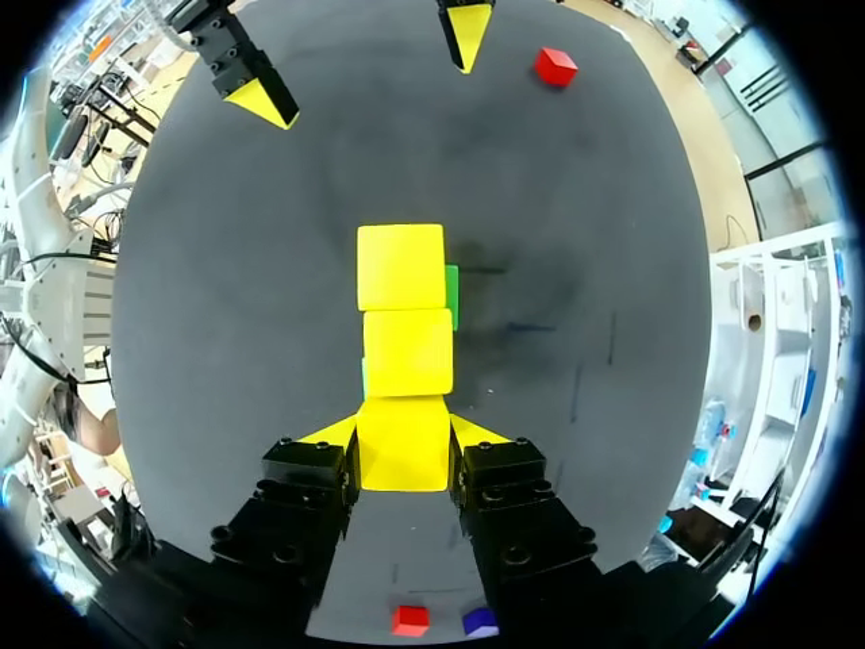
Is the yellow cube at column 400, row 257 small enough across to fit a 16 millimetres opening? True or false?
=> false
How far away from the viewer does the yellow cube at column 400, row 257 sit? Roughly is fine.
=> The yellow cube at column 400, row 257 sits 4 inches from the camera.
